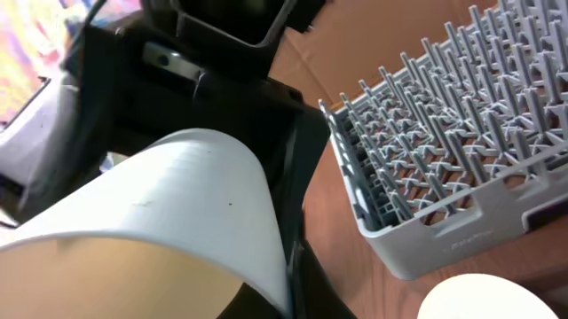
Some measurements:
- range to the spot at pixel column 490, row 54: 0.53 meters.
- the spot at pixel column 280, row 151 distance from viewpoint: 0.16 meters.
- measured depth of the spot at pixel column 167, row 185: 0.08 meters.
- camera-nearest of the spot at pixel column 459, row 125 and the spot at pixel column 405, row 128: The spot at pixel column 459, row 125.
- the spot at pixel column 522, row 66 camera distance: 0.45 meters.
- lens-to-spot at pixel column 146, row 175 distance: 0.08 meters.
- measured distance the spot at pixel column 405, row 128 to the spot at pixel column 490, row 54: 0.20 meters.
